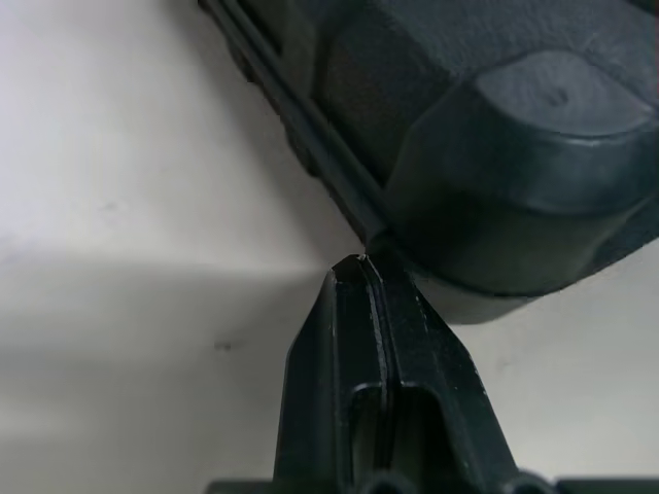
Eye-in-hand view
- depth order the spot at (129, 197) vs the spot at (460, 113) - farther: The spot at (129, 197).
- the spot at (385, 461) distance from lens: 0.066 meters.
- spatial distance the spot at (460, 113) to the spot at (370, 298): 0.034 meters.
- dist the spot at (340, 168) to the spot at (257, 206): 0.035 meters.
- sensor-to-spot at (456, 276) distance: 0.081 meters.
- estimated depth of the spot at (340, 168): 0.092 meters.
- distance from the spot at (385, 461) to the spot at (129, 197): 0.095 meters.
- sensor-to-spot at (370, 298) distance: 0.072 meters.
